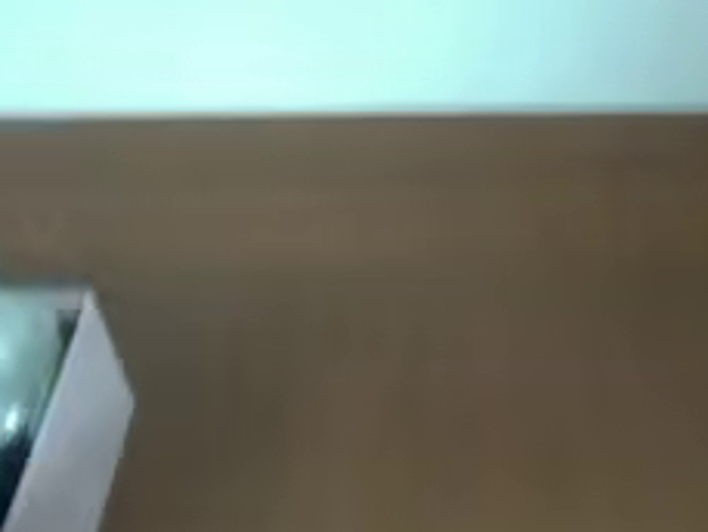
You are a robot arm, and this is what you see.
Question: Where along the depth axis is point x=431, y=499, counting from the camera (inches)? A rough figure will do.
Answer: 20 inches

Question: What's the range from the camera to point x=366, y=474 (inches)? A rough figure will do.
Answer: 21 inches

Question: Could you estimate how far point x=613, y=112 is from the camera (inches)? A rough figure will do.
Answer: 29 inches

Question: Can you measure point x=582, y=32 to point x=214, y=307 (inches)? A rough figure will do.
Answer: 13 inches

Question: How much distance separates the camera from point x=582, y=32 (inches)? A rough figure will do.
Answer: 28 inches

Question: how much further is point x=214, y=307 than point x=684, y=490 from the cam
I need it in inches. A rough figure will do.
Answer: 4 inches

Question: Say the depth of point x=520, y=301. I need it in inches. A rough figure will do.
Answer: 24 inches

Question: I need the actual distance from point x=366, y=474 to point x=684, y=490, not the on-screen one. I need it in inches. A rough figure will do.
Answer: 7 inches

